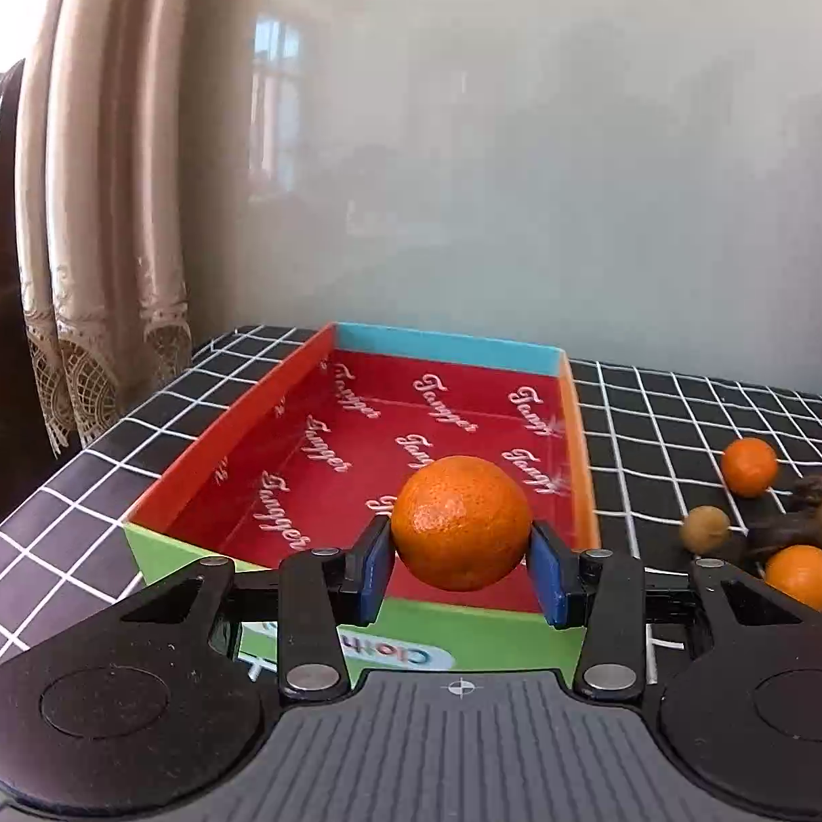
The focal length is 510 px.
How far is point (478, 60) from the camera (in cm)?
42.3
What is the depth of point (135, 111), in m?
0.390
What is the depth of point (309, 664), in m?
0.063
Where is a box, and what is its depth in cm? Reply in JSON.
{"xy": [317, 450], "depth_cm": 31.2}
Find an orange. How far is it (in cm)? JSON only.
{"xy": [460, 517], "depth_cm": 12.0}
